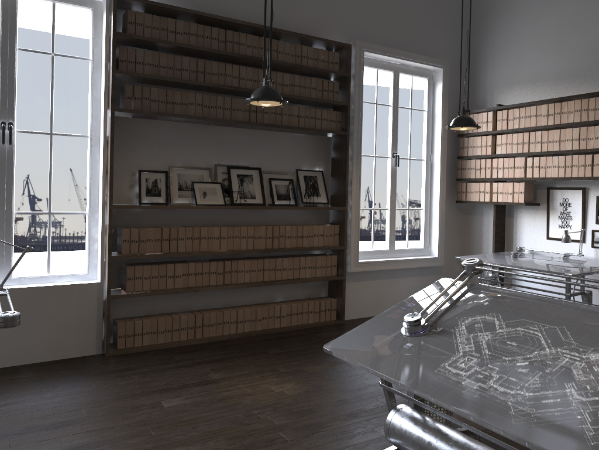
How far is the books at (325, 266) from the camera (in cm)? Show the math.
Edge pixels: (328, 254), (327, 276)
Actual span ~ 23.9 cm
Span in pixels = sqrt((328 - 327)**2 + (276 - 254)**2) = 22 px
Focal length ~ 520 px
Distance = focal length * actual span / span in pixels = 520 * 23.9 / 22 = 564.9 cm
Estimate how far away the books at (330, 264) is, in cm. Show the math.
Edge pixels: (330, 254), (330, 276)
Actual span ~ 23.7 cm
Span in pixels = 276 - 254 = 22 px
Distance = focal length * actual span / span in pixels = 520 * 23.7 / 22 = 560.2 cm
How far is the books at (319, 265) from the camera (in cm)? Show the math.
Edge pixels: (319, 255), (318, 277)
Actual span ~ 23.9 cm
Span in pixels = sqrt((319 - 318)**2 + (277 - 255)**2) = 22 px
Distance = focal length * actual span / span in pixels = 520 * 23.9 / 22 = 564.9 cm
